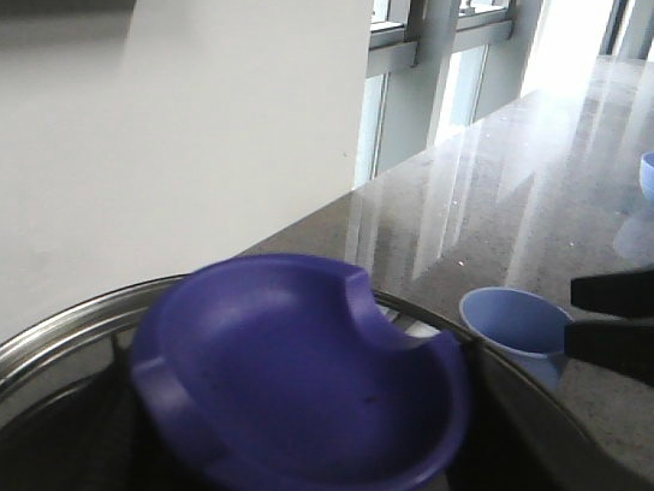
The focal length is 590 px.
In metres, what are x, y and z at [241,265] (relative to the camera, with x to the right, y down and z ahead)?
(-0.017, 0.004, 0.115)

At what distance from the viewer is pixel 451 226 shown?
2.553ft

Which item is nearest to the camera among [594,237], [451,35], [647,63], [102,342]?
[102,342]

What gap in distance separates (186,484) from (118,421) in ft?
0.047

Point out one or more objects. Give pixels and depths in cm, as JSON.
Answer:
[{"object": "purple curved lid", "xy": [296, 388], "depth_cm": 10.1}]

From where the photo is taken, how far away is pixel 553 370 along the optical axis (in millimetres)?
409

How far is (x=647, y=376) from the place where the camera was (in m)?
0.356

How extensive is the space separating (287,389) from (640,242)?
0.798m

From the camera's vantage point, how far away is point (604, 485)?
68mm

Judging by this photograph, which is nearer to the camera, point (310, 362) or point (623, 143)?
point (310, 362)

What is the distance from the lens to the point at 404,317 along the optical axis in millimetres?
202

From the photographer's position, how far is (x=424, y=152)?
102.0cm

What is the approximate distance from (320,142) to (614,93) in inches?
43.86

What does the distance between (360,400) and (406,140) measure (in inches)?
65.13

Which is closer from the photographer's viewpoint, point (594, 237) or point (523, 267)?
point (523, 267)

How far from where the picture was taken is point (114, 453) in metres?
0.076

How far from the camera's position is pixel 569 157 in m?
1.050

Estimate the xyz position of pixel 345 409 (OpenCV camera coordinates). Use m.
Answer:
(0.003, 0.026, 0.098)
